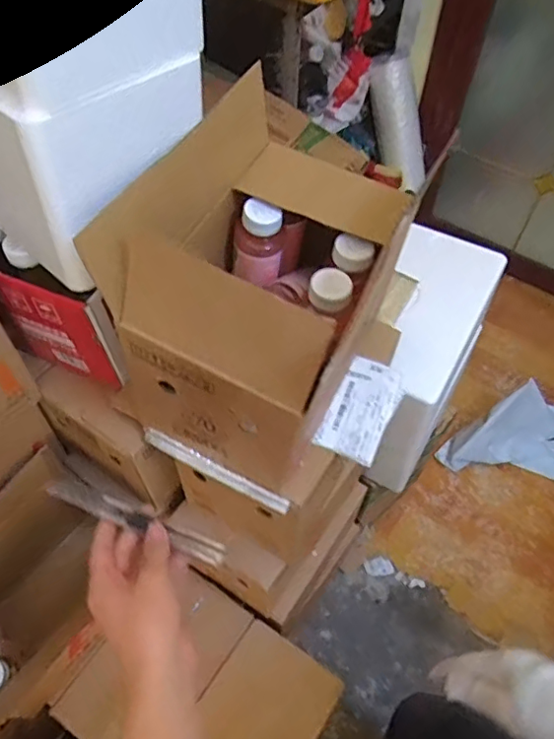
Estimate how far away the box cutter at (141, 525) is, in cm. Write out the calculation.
Edge pixels: (51, 484), (224, 558)
Physical size across the line of sight ≈ 16.7 cm
Size in the image = √((224 - 51)² + (558 - 484)²) = 188 px
Focal length ≈ 570 px
Distance = focal length × physical size / size in the image = 570 × 16.7 / 188 = 50.6 cm
